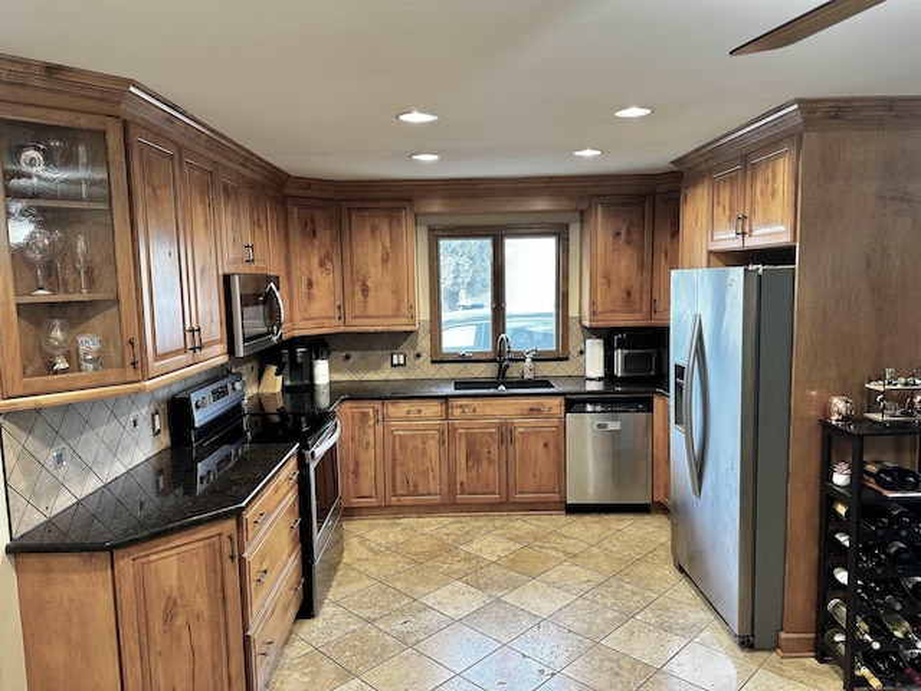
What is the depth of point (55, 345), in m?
2.100
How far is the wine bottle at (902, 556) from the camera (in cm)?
247.9
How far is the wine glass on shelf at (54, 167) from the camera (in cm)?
206.2
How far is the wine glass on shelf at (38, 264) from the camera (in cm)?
204.3
